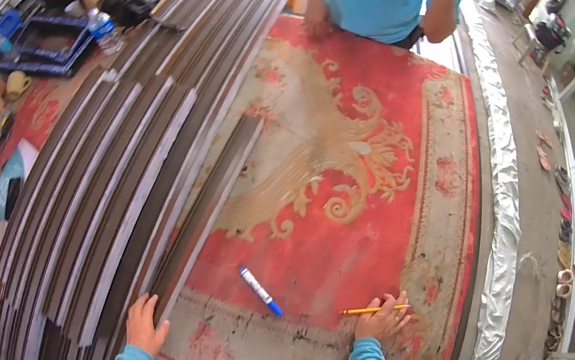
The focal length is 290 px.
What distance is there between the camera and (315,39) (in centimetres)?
94.9

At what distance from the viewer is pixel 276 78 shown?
88.0 centimetres

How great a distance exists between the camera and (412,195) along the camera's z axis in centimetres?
75.8

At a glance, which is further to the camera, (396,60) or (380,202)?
(396,60)

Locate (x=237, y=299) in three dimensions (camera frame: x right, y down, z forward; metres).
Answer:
(-0.113, 0.279, 0.631)

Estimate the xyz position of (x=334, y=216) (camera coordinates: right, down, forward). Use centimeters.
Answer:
(12.1, 9.0, 72.5)

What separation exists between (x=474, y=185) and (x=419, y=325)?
1.477 ft

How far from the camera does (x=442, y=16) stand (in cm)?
58.8

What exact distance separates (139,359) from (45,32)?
139.9cm

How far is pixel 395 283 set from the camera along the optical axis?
2.184 ft

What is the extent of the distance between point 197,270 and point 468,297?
1453 mm

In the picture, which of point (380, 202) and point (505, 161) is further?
point (505, 161)

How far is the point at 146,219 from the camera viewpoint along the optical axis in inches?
23.97

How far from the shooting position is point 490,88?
6.493ft

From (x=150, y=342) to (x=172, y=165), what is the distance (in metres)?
0.411

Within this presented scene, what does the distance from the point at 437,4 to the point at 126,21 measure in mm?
1050

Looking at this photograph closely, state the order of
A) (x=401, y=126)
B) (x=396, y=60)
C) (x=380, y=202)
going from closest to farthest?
(x=380, y=202) < (x=401, y=126) < (x=396, y=60)

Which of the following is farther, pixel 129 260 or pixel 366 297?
pixel 366 297

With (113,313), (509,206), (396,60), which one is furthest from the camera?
(509,206)

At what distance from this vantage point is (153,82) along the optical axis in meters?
0.685

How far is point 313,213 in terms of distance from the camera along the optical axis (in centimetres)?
72.5

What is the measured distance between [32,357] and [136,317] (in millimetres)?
380

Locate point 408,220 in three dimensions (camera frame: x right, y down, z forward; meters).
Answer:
(0.328, 0.104, 0.726)
